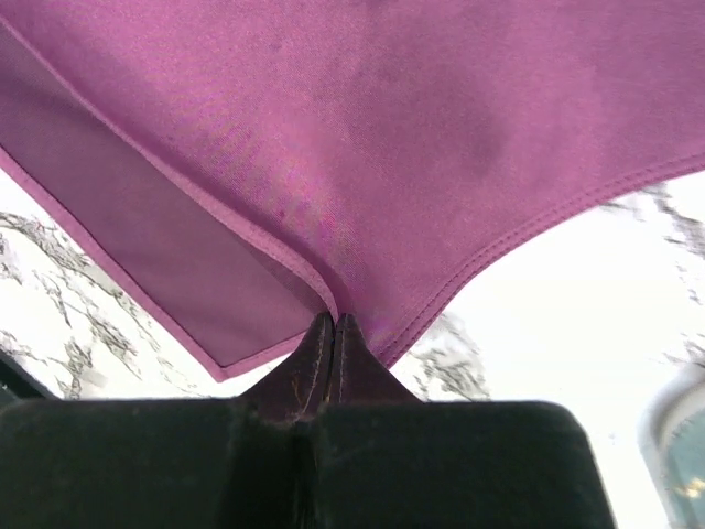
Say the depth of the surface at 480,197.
16.6 cm
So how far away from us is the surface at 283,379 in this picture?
9.0 cm
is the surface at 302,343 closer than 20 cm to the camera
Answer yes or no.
Yes
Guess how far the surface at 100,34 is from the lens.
14.8 cm
